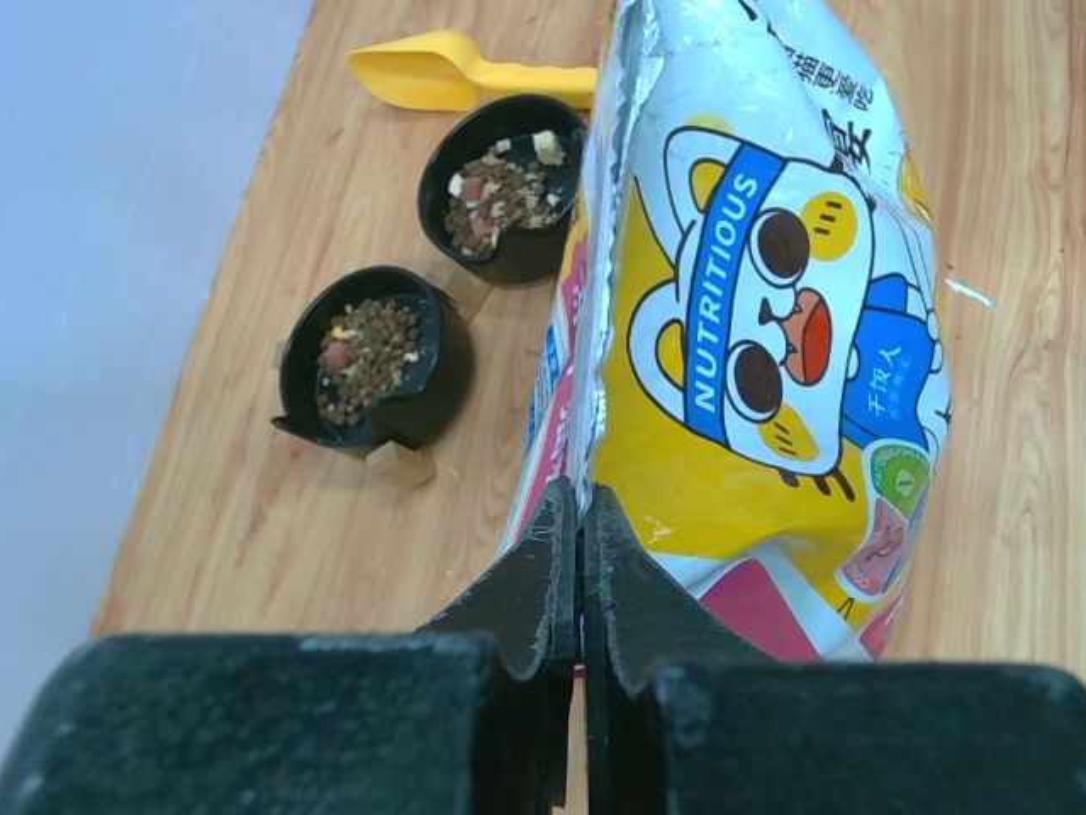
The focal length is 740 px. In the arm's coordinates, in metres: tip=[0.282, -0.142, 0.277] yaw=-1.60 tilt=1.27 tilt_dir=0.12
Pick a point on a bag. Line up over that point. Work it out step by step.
Bag: at (742, 389)
Where the gripper would land: (796, 610)
Gap right in the image: about 0.021 m (measured in the arm's xy plane; from this camera angle, the point appears left of the landing spot)
Gap up in the image: about 0.046 m
Image right, in the arm's axes = (cos(yaw), sin(yaw)) = (cos(-1.60), sin(-1.60)) = (-0.029, -1.000)
Image up, in the arm's axes = (-sin(yaw), cos(yaw)) = (1.000, -0.029)
Move = gap right * image right + gap up * image up = 0.021 * (-0.029, -1.000) + 0.046 * (1.000, -0.029) = (0.045, -0.022) m
New position = tip + move = (0.282, -0.142) + (0.045, -0.022) = (0.327, -0.164) m
Length of the move = sqrt(0.045^2 + (-0.022)^2) = 0.050 m
Lined up before moving (within 0.02 m)? 0.050 >= 0.02, so no
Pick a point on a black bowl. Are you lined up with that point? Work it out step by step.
Black bowl: at (408, 416)
Where the gripper would land: (796, 610)
Gap right in the image: about -0.216 m
Gap up in the image: about 0.116 m
Image right, in the arm's axes = (cos(yaw), sin(yaw)) = (cos(-1.60), sin(-1.60)) = (-0.029, -1.000)
Image up, in the arm's axes = (-sin(yaw), cos(yaw)) = (1.000, -0.029)
Move = gap right * image right + gap up * image up = -0.216 * (-0.029, -1.000) + 0.116 * (1.000, -0.029) = (0.122, 0.213) m
New position = tip + move = (0.282, -0.142) + (0.122, 0.213) = (0.404, 0.071) m
Length of the move = sqrt(0.122^2 + 0.213^2) = 0.245 m
Lined up (within 0.02 m)? 0.245 >= 0.02, so no
